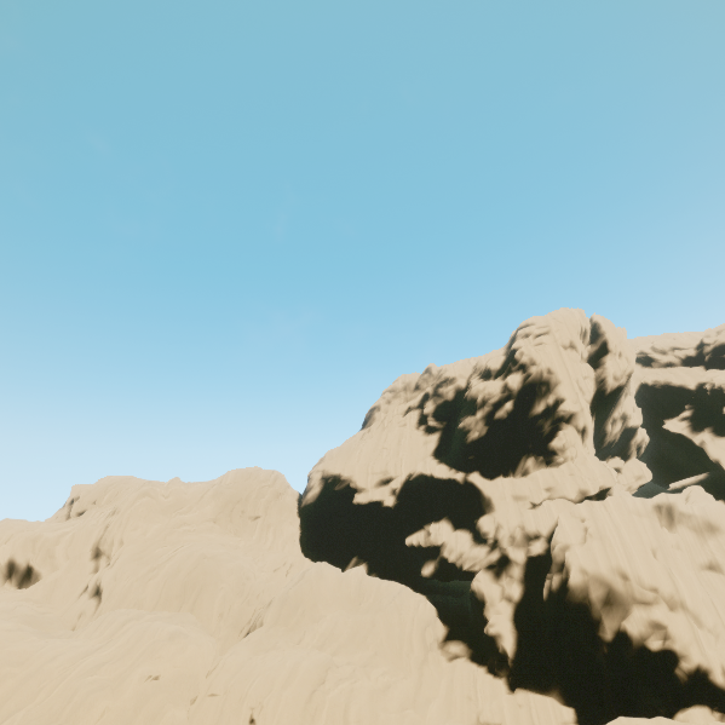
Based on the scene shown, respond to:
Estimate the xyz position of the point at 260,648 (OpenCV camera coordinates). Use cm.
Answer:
(-637, 1805, 2427)

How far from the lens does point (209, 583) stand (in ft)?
98.8

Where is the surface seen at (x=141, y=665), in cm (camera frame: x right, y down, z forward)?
(-1101, 1513, 1926)

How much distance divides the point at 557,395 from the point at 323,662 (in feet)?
94.9

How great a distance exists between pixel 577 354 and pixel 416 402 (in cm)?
2083

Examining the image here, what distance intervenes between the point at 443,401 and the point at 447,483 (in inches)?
494

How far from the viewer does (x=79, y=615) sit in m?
28.5

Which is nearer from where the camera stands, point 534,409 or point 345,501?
point 534,409

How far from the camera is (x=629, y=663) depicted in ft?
81.3

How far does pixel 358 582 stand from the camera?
111 ft

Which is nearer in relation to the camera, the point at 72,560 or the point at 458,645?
the point at 458,645

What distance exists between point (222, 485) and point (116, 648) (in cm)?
2546

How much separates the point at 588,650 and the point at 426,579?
13.4m

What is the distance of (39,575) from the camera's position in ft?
110

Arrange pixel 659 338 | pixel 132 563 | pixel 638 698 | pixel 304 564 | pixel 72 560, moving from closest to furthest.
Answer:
1. pixel 638 698
2. pixel 132 563
3. pixel 72 560
4. pixel 304 564
5. pixel 659 338

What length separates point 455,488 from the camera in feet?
126

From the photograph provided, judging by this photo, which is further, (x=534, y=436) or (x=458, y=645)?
(x=534, y=436)

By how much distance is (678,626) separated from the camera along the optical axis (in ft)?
79.0

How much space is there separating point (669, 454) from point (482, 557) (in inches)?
1338

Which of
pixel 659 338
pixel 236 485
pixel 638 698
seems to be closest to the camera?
pixel 638 698

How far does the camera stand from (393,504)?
41.9m

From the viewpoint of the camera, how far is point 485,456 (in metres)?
37.9

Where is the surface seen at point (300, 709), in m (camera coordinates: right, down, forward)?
(-3.04, 17.29, 19.09)
